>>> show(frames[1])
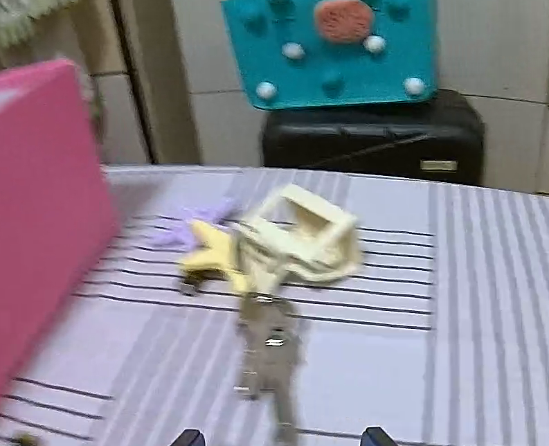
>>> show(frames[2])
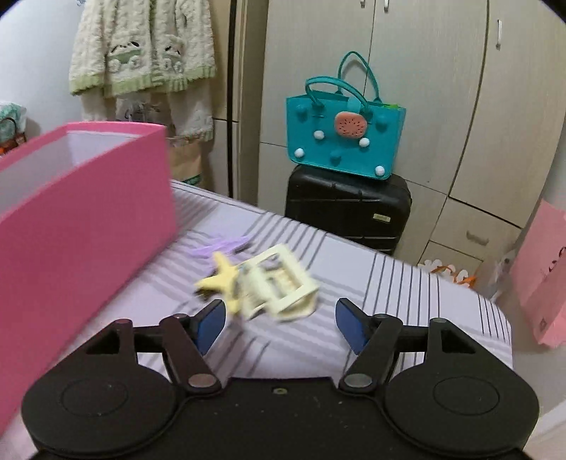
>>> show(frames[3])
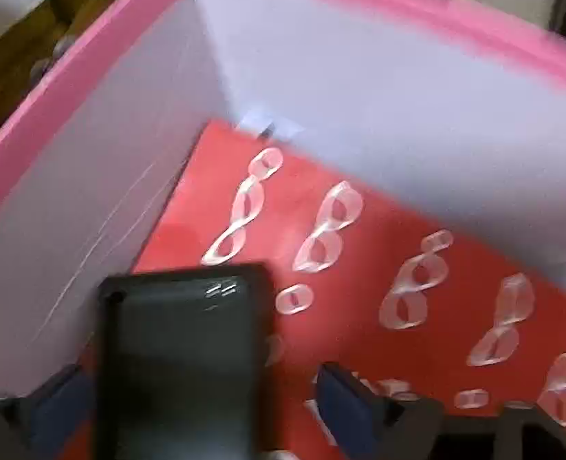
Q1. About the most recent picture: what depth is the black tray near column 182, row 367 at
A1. 180 millimetres

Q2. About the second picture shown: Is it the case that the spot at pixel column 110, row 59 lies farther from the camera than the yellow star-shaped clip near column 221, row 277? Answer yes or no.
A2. Yes

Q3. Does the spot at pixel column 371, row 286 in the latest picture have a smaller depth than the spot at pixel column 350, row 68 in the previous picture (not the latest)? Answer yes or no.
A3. Yes

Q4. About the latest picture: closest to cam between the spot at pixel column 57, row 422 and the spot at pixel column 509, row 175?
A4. The spot at pixel column 57, row 422

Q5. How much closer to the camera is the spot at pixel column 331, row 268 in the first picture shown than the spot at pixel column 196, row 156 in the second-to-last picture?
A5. 845 millimetres

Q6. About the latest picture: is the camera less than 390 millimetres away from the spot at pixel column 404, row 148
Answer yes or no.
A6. Yes

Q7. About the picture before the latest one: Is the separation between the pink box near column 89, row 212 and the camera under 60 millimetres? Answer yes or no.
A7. No

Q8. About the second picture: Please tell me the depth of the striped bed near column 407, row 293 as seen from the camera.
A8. 219 millimetres

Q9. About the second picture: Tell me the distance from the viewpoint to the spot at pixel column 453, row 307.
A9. 207 millimetres

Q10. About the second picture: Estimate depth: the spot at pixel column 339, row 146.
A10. 671 millimetres

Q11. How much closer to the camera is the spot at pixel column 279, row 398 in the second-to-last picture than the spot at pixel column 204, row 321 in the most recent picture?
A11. 134 millimetres

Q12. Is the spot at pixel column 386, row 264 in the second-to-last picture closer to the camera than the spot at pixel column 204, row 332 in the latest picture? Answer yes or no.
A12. No

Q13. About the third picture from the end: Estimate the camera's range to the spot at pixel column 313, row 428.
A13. 180 millimetres

